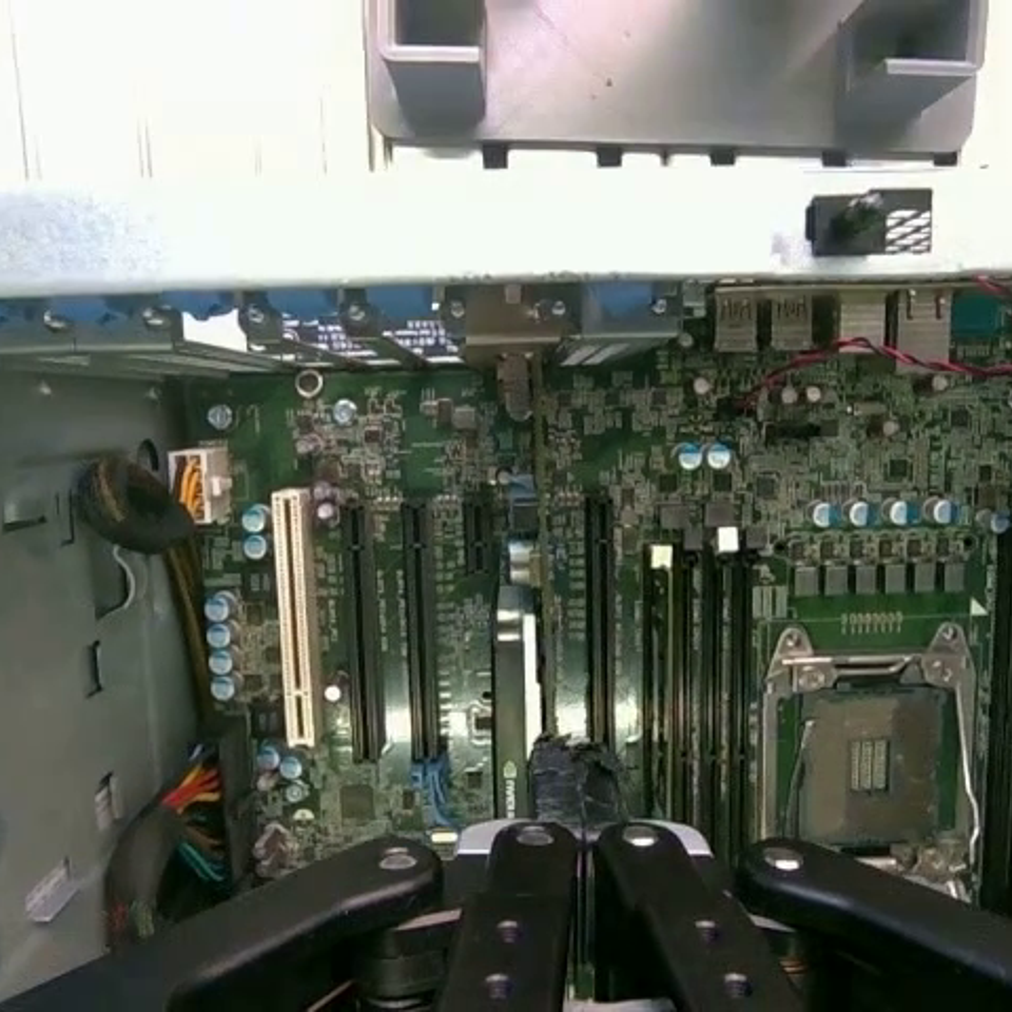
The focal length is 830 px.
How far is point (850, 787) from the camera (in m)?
0.29
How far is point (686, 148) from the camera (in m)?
0.29
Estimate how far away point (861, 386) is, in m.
0.28
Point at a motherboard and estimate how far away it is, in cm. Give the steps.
Pixel: (698, 553)
Opposite edges: (204, 575), (997, 587)
Apparent size = √((997 - 204)² + (587 - 575)²) = 793 px
Actual size ≈ 27.5 cm
Distance from the camera = focal length · actual size / apparent size = 830 · 27.5 / 793 = 28.8 cm
